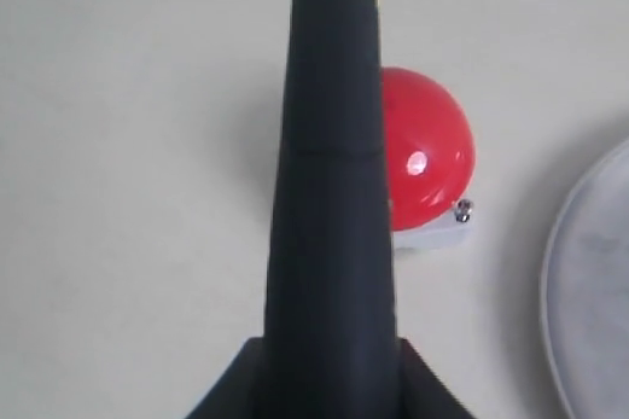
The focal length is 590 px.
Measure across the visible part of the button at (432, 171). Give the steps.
Actual span ≈ 8.4 cm
Edge pixels: (425, 77), (438, 245)
Span in pixels = √((438 - 425)² + (245 - 77)²) = 169 px
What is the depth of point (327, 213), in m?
0.09
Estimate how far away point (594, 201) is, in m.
0.30
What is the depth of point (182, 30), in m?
0.42
